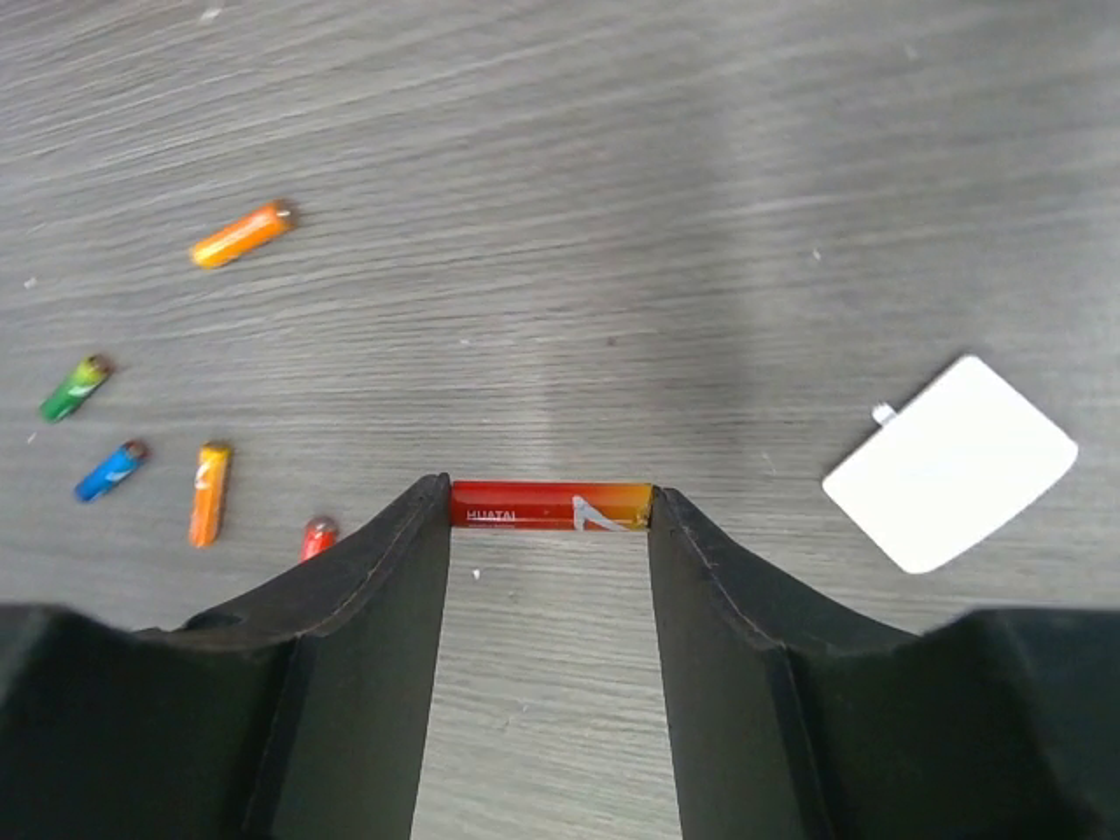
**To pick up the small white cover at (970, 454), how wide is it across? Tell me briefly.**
I'd say 4.9 cm.

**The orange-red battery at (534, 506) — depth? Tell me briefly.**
The orange-red battery at (534, 506) sits about 14.5 cm away.

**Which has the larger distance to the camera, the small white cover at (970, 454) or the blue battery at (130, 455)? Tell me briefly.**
Looks like the blue battery.

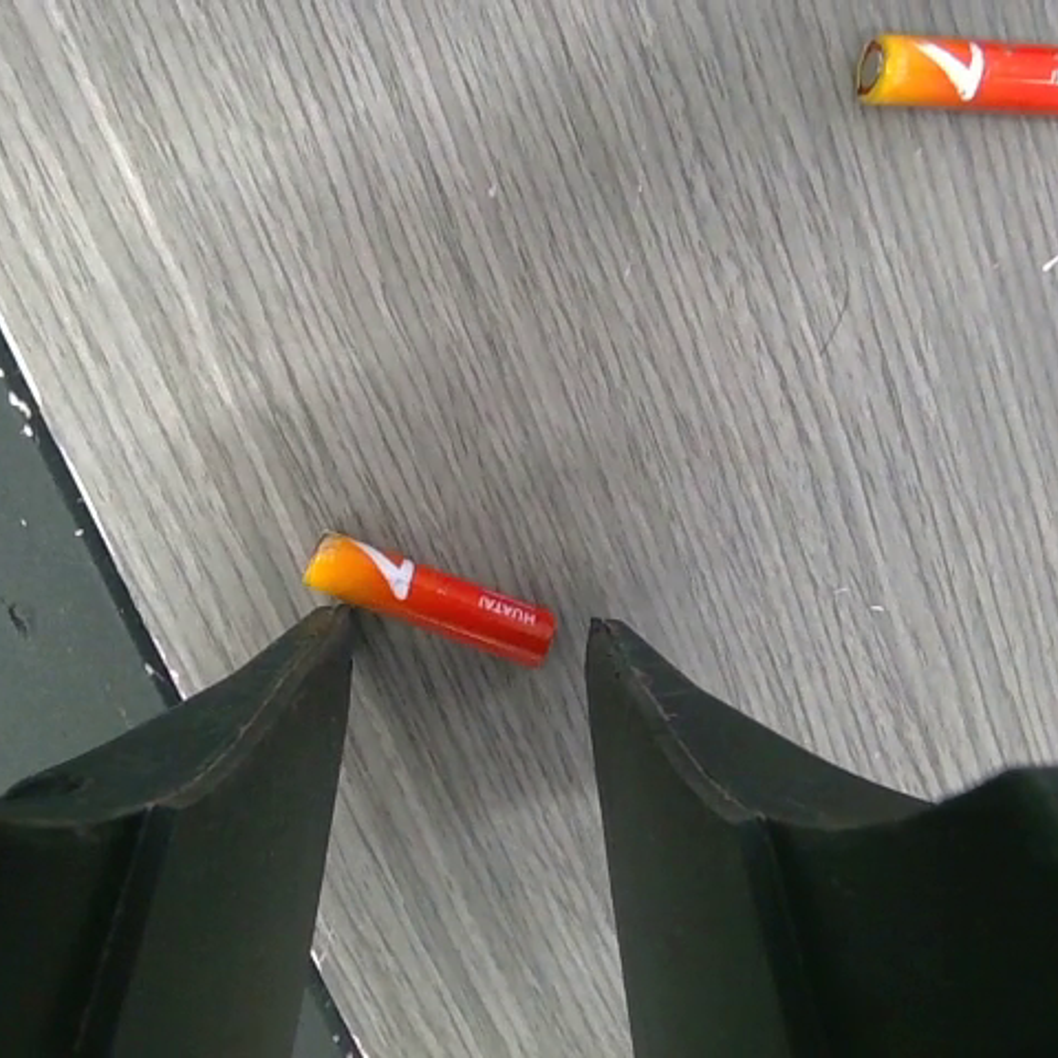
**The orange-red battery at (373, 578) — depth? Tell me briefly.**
The orange-red battery at (373, 578) sits about 14.4 cm away.

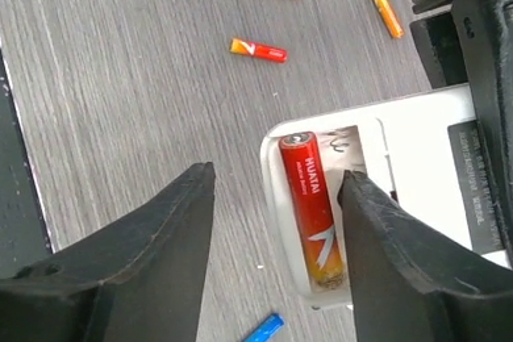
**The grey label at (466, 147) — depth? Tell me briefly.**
The grey label at (466, 147) sits about 13.4 cm away.

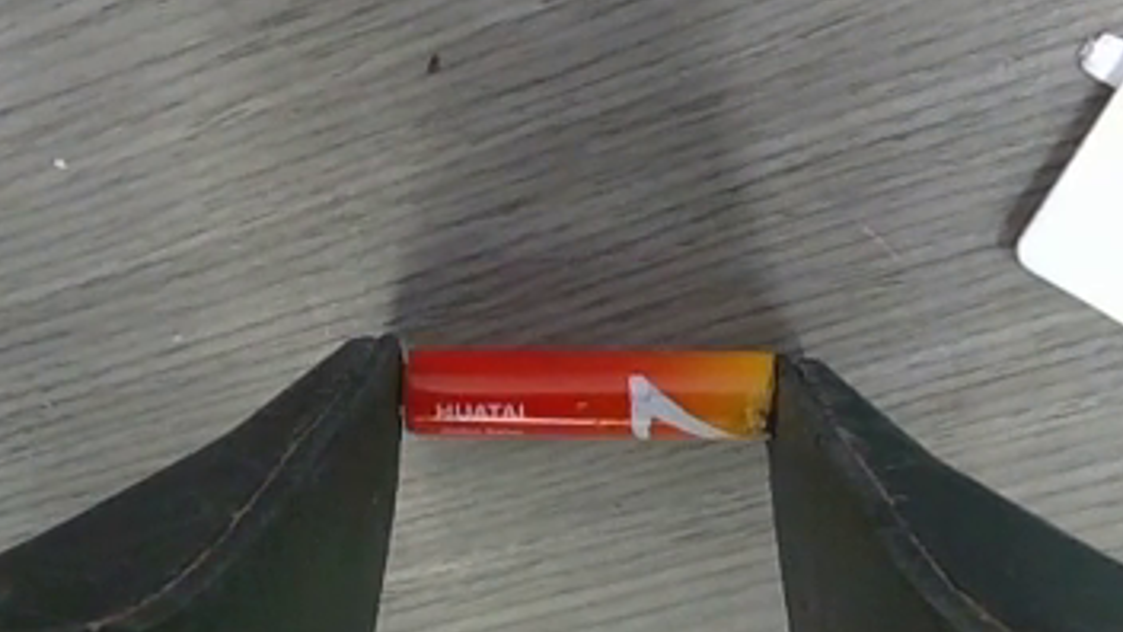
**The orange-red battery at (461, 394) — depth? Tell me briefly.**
The orange-red battery at (461, 394) sits about 14.4 cm away.

